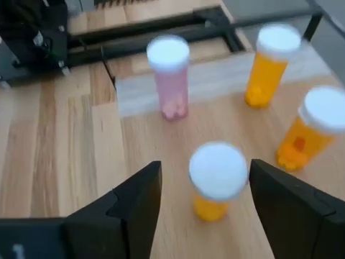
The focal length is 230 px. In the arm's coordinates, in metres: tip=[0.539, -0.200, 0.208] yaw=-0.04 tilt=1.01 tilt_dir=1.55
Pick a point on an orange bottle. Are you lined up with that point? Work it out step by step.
Orange bottle: pixel (216, 180)
Where the gripper would land if it went straight down: (208, 170)
Error right in the picture ~ 0.003 m
Error up in the picture ~ -0.008 m
Picture right, in the arm's axes = (cos(yaw), sin(yaw)) = (cos(-0.04), sin(-0.04)) = (0.999, -0.040)
Picture up, in the arm's axes = (-sin(yaw), cos(yaw)) = (0.040, 0.999)
Move = error right * picture right + error up * picture up = 0.003 * (0.999, -0.040) + (-0.008) * (0.040, 0.999) = (0.003, -0.008) m
New position = tip + move = (0.539, -0.200) + (0.003, -0.008) = (0.542, -0.208) m
Length of the move = sqrt(0.003**2 + (-0.008)**2) = 0.009 m
Lined up (within 0.02 m)? 0.009 < 0.02, so yes
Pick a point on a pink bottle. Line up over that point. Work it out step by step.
Pink bottle: pixel (170, 75)
Where the gripper would land if it went straight down: (208, 170)
Error right in the picture ~ -0.021 m
Error up in the picture ~ 0.064 m
Picture right, in the arm's axes = (cos(yaw), sin(yaw)) = (cos(-0.04), sin(-0.04)) = (0.999, -0.040)
Picture up, in the arm's axes = (-sin(yaw), cos(yaw)) = (0.040, 0.999)
Move = error right * picture right + error up * picture up = -0.021 * (0.999, -0.040) + 0.064 * (0.040, 0.999) = (-0.018, 0.065) m
New position = tip + move = (0.539, -0.200) + (-0.018, 0.065) = (0.521, -0.135) m
Length of the move = sqrt((-0.018)**2 + 0.065**2) = 0.067 m
Lined up before moving (within 0.02 m)? 0.067 >= 0.02, so no
